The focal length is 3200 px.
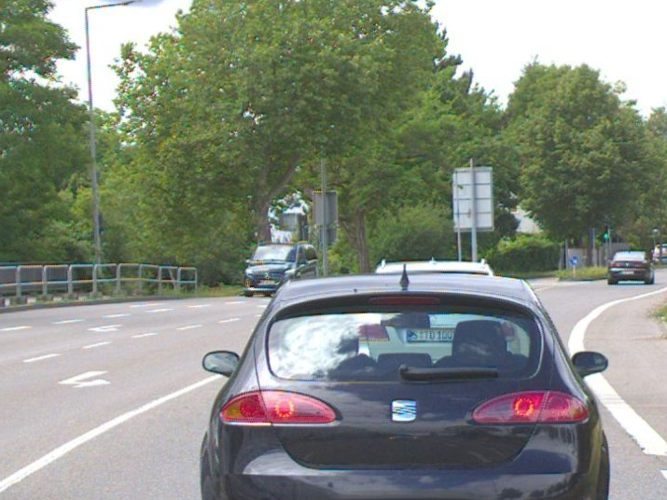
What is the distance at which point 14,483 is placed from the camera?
69.8 ft

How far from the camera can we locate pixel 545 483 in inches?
491

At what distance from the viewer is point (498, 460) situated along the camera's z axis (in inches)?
493

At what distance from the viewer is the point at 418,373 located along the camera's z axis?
1322 centimetres

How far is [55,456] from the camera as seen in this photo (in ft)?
80.0
